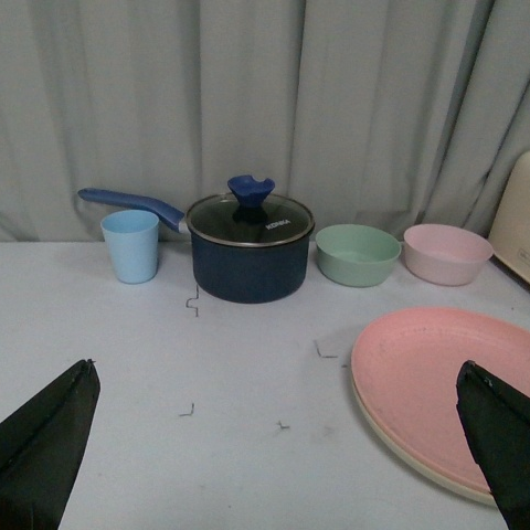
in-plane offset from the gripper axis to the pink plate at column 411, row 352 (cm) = right by 18.7 and down by 24.0
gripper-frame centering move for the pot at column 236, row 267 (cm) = right by 0.2 and down by 19.6
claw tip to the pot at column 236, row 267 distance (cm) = 43.7
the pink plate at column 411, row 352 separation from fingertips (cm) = 41.7
